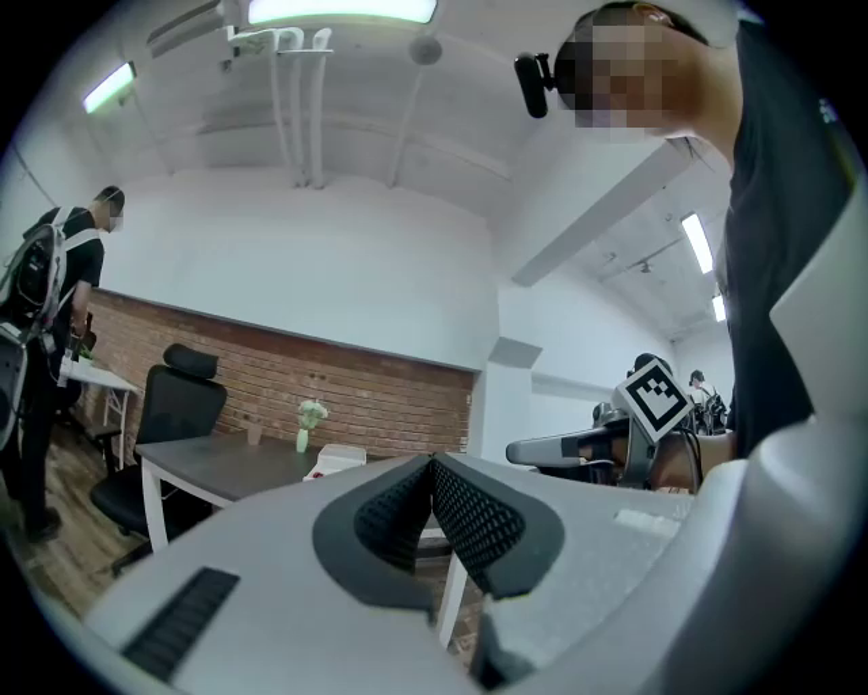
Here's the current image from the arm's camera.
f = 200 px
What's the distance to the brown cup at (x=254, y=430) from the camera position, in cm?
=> Approx. 85.0 centimeters.
